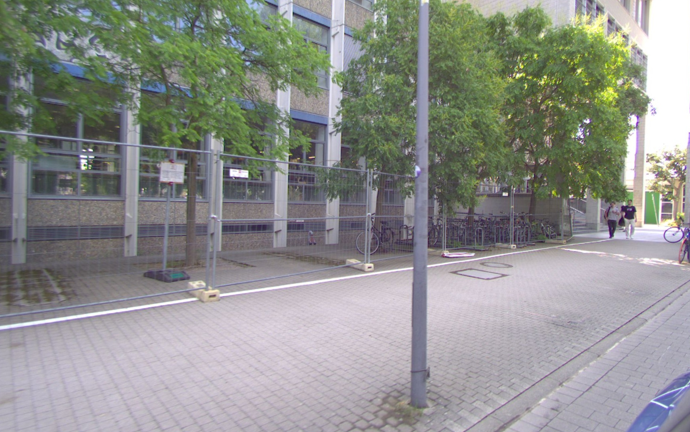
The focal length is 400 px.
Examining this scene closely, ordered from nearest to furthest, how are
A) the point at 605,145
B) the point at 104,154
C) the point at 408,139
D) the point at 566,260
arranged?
the point at 408,139 < the point at 566,260 < the point at 605,145 < the point at 104,154

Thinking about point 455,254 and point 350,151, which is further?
point 350,151

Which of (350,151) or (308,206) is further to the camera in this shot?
(308,206)

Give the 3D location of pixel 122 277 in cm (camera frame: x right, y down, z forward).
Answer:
(-380, 100, 681)

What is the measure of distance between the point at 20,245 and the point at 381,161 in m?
9.70

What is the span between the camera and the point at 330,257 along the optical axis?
9.85 m

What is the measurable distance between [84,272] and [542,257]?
35.1 feet

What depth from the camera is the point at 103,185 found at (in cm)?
1212

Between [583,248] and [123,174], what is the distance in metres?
15.0

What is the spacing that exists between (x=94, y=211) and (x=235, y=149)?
25.5 feet

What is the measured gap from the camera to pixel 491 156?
10.4 meters

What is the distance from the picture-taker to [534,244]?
14132 millimetres

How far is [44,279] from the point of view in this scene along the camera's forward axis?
6.56 metres

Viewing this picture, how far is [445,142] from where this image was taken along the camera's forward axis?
9.12m

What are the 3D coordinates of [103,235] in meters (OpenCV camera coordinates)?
(-7.31, 0.57, 12.05)

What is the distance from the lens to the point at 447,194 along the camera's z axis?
1075 cm

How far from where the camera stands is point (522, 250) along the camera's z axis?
1218 centimetres

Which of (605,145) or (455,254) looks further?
(605,145)

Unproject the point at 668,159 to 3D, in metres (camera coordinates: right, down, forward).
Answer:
(30.89, -5.16, 37.80)

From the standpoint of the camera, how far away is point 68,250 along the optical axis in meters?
11.5

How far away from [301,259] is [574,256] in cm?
760

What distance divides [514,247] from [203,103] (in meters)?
10.6

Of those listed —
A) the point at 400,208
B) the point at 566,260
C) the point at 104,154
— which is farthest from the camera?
the point at 400,208
